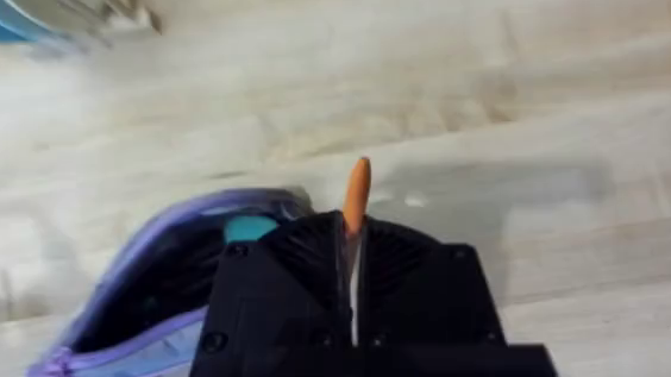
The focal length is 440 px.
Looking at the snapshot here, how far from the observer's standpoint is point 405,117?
0.35 m

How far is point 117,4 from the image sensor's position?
1.236ft

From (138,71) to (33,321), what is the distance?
0.23m

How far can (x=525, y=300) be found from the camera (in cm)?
32.2

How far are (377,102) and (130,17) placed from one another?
0.719ft

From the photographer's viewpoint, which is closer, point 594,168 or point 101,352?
point 101,352

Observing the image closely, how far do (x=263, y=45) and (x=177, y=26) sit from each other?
8.0 centimetres

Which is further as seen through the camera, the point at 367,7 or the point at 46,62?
the point at 46,62

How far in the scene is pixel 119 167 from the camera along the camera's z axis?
38.0 cm

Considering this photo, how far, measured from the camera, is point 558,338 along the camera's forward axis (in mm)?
317

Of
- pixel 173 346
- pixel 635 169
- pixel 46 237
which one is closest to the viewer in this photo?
pixel 173 346

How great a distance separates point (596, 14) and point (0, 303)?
54.8 centimetres

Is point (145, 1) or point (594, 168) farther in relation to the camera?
point (145, 1)

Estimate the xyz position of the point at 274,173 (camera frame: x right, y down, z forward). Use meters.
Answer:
(-0.050, -0.013, 0.359)

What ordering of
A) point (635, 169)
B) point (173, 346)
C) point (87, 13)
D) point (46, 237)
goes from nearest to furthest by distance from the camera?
1. point (173, 346)
2. point (635, 169)
3. point (87, 13)
4. point (46, 237)

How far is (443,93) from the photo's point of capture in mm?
343

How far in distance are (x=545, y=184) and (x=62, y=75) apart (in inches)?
16.53

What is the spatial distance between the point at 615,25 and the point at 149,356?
0.41m

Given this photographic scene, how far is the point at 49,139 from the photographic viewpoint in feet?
1.28

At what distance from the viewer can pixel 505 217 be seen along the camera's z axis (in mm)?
329

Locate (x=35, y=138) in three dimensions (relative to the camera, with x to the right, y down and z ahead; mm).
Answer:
(-267, -45, 394)

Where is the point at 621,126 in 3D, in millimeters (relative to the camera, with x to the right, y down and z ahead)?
(216, -47, 321)

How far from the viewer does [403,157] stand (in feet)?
1.13
